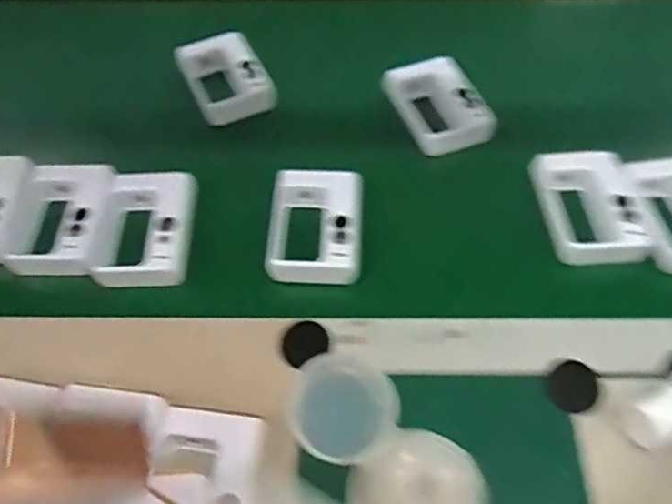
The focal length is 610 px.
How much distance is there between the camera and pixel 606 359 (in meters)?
0.427

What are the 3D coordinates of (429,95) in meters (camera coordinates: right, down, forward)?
(0.091, -0.151, 0.582)

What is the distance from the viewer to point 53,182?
0.515 m

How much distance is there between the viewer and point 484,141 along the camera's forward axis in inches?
21.57

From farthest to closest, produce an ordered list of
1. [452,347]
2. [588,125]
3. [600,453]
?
[588,125] → [452,347] → [600,453]

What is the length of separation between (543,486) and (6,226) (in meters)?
0.447

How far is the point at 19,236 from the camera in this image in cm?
50.2

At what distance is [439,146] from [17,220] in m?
0.366

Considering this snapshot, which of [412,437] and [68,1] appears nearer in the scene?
[412,437]

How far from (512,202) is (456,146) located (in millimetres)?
82

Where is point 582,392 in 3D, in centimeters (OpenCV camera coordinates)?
(16.7, 9.5, 41.9)

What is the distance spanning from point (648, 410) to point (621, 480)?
46 mm

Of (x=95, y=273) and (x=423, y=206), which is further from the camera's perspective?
(x=423, y=206)

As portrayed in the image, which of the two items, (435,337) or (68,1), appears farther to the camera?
(68,1)

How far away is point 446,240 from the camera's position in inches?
22.71

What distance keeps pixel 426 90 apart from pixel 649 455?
14.06 inches

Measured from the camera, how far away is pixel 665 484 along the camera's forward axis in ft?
1.241

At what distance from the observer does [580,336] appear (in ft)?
1.433

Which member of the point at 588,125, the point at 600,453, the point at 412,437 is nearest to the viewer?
the point at 412,437

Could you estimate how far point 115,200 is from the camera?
0.505m

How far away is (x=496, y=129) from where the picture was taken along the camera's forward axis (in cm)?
54.8

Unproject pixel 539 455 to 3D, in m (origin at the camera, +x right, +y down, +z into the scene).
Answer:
(0.129, 0.129, 0.393)
